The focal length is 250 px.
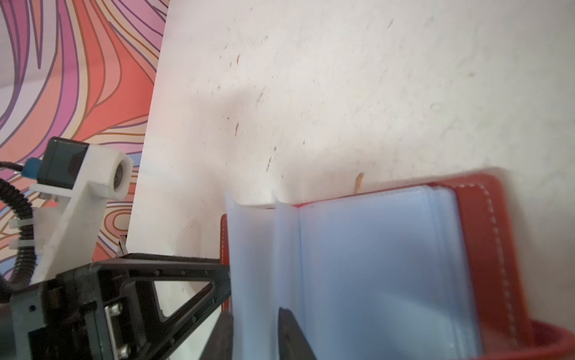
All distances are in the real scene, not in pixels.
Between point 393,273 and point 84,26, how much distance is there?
574mm

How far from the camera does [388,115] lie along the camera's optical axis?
120 millimetres

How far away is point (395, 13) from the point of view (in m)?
0.125

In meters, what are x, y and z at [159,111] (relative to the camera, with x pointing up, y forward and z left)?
(0.109, 0.394, 0.218)

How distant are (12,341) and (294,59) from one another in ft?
0.725

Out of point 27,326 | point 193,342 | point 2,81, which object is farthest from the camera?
point 2,81

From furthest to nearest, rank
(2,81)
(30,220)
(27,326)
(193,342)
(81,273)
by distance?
(2,81), (193,342), (30,220), (81,273), (27,326)

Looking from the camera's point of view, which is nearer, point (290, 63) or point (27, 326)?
point (27, 326)

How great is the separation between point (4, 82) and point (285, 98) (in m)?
0.490

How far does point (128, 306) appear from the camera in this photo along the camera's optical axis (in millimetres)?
127

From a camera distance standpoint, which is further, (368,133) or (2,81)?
(2,81)

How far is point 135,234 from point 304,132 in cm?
39.4

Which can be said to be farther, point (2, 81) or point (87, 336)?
point (2, 81)

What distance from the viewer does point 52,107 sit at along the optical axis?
382 mm

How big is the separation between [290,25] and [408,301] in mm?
170

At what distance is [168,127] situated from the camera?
0.347m

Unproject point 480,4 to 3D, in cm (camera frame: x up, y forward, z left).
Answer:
(6.0, 10.3, -7.0)

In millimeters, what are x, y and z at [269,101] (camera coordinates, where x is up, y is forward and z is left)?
(54, 184, 15)

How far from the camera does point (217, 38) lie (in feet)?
0.863

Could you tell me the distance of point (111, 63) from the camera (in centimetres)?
43.0

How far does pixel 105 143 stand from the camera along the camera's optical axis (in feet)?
1.463

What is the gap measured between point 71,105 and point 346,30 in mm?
499

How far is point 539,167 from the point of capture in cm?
8.7
